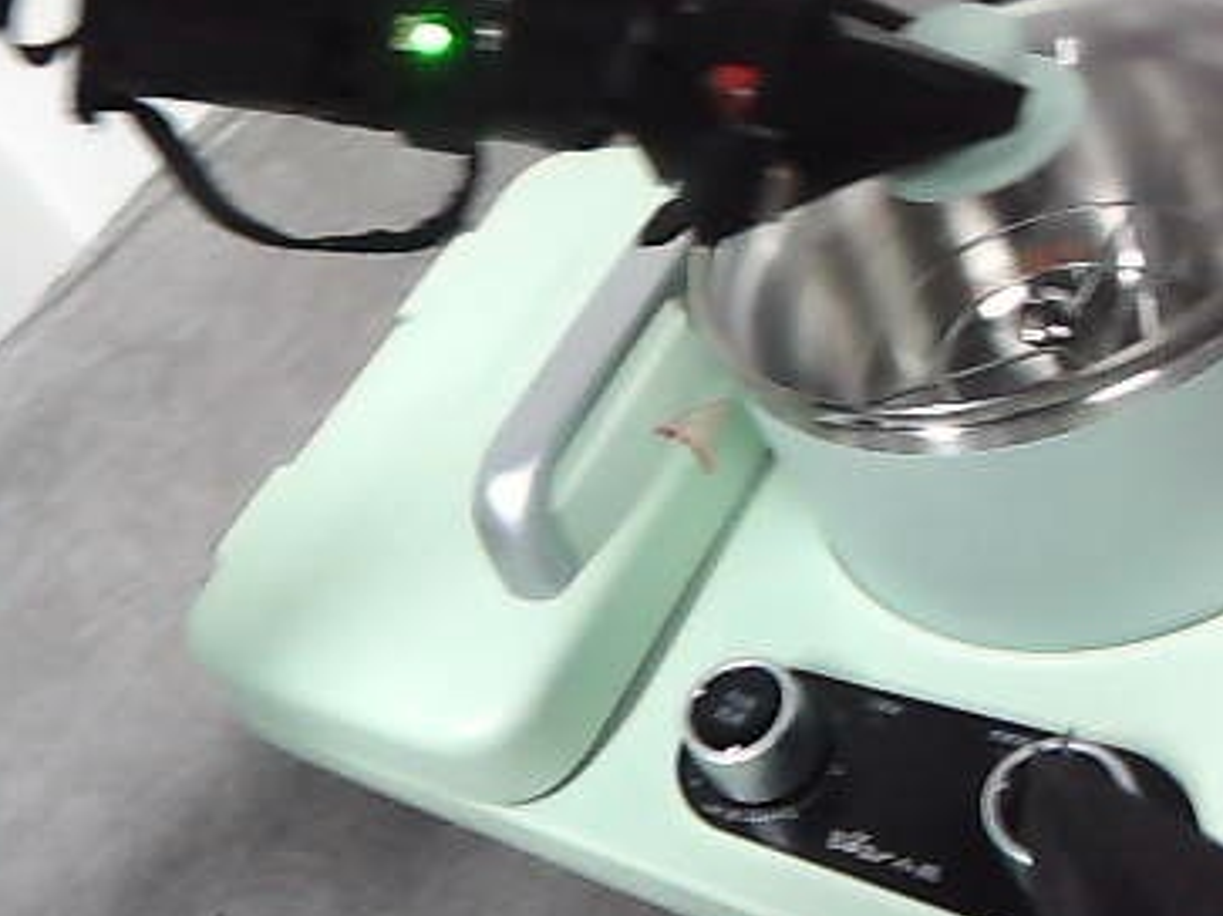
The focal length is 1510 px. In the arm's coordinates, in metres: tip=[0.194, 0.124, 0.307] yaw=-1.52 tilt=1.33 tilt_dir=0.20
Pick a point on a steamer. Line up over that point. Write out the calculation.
Steamer: at (1083, 486)
Spot straight below the gripper: below the image
Error right in the image ≈ 0.052 m
Error up in the image ≈ 0.186 m
Image right, in the arm's axes = (cos(yaw), sin(yaw)) = (cos(-1.52), sin(-1.52)) = (0.051, -0.999)
Image up, in the arm's axes = (-sin(yaw), cos(yaw)) = (0.999, 0.051)
Move = error right × image right + error up × image up = 0.052 × (0.051, -0.999) + 0.186 × (0.999, 0.051) = (0.188, -0.042) m
Target = tip + move = (0.194, 0.124) + (0.188, -0.042) = (0.382, 0.082) m
Length of the move = √(0.188² + (-0.042)²) = 0.193 m
Lined up before moving (within 0.02 m)? 0.193 ≥ 0.02, so no
